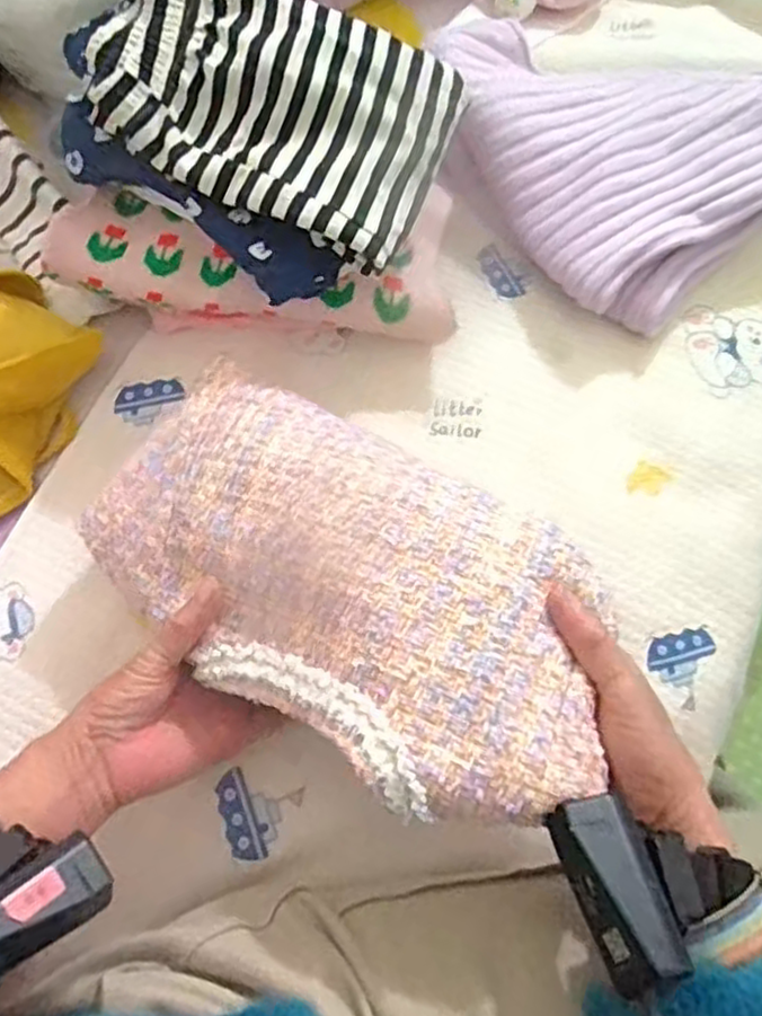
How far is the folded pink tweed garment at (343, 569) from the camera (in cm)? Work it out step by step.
Edges: (125, 464), (608, 783)
Real size ≈ 31.0 cm
Apparent size = √((608 − 125)² + (783 − 464)²) = 579 px
Focal length ≈ 790 px
Depth = focal length × real size / apparent size = 790 × 31.0 / 579 = 42.3 cm
